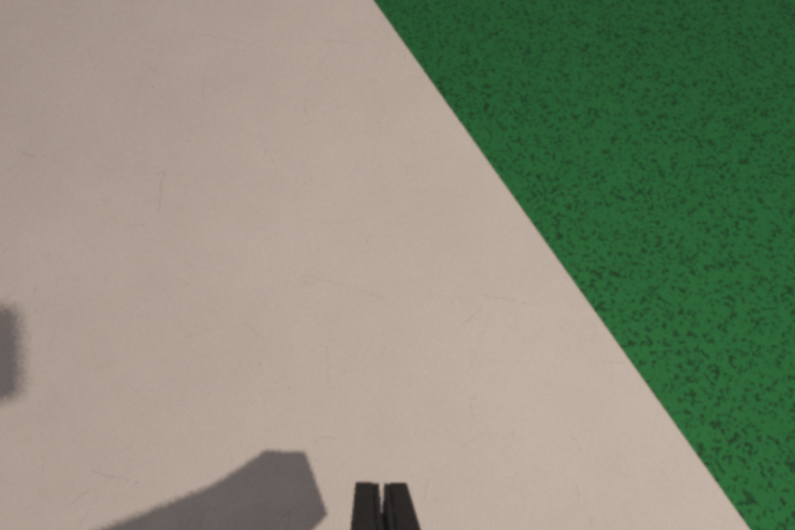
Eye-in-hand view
**Question:** How far past the fingertips, in the pointing direction, is the point at (622, 374)?
**Answer:** 5.4 cm or so.

**Question:** Need to align with the point at (622, 374): what's my horizontal and vertical correction?
**Answer:** Needs 9.0 cm right and 1.5 cm up to point at the point at (622, 374).

